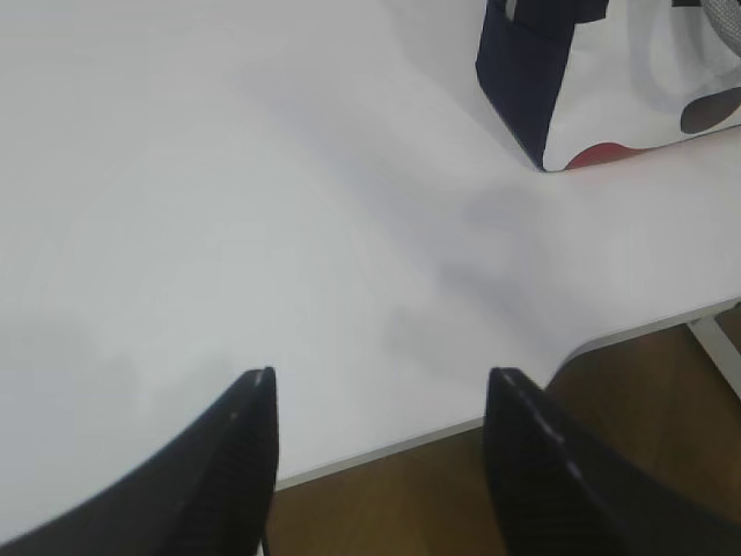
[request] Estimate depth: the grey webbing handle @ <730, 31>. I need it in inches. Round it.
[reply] About 13 in from the camera.
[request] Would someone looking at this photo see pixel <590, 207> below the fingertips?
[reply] No.
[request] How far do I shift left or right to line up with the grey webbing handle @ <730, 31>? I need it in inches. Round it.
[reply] It comes to 8 in right.
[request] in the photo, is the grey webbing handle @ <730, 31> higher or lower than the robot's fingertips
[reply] The grey webbing handle @ <730, 31> is higher in the photo.
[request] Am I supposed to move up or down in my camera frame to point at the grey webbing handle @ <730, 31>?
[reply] Move up in the image.
